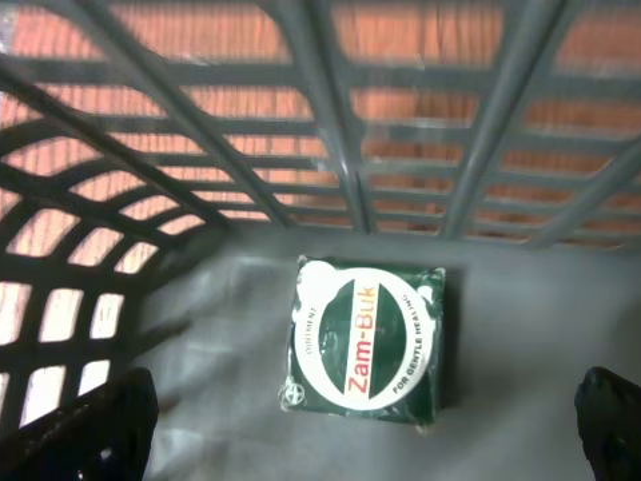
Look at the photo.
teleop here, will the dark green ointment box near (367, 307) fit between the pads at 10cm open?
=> Yes.
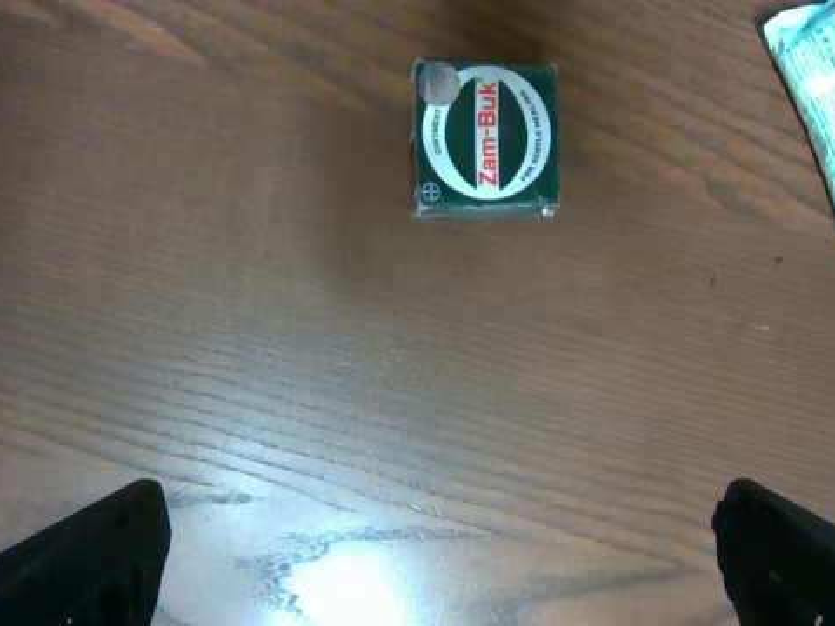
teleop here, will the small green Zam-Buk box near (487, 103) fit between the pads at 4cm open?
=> No.
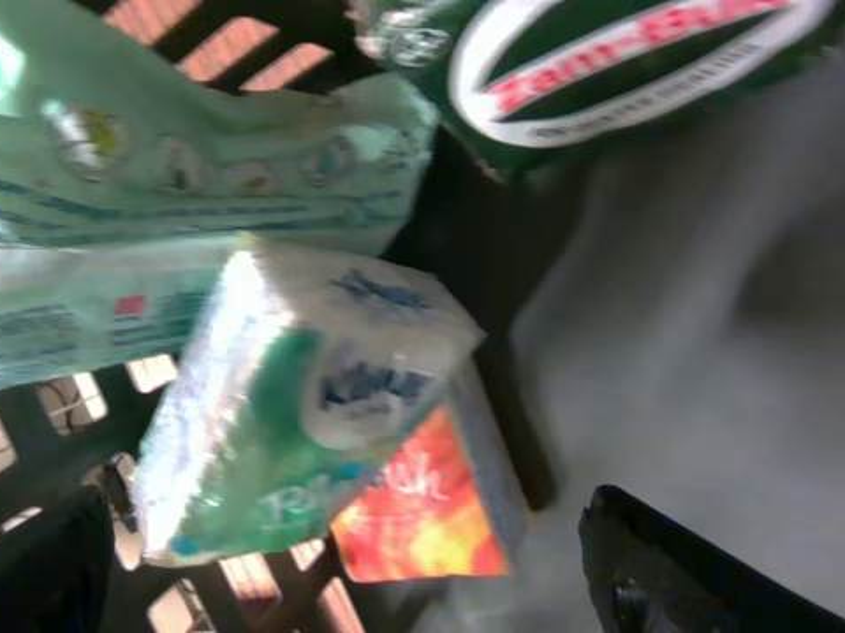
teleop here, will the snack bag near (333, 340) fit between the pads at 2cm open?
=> No.
